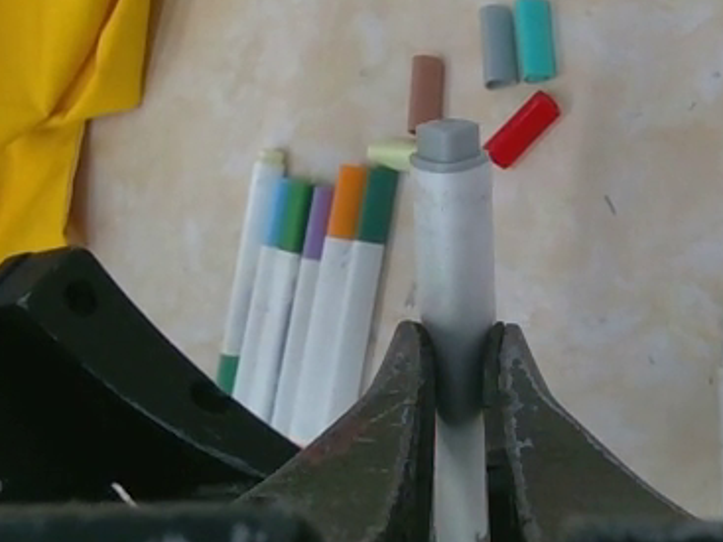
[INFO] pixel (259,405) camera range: 38 centimeters
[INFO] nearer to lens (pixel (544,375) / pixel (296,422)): pixel (544,375)
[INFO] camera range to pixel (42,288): 17 centimeters
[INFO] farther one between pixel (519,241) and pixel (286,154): pixel (286,154)
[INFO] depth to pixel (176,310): 43 centimeters
